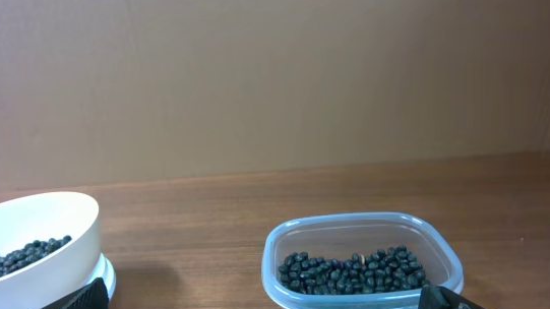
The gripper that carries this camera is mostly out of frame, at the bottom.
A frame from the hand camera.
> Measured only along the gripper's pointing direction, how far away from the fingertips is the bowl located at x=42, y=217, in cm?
25.9 centimeters
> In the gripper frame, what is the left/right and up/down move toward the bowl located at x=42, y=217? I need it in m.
left: 0.268 meters, then down: 0.128 meters
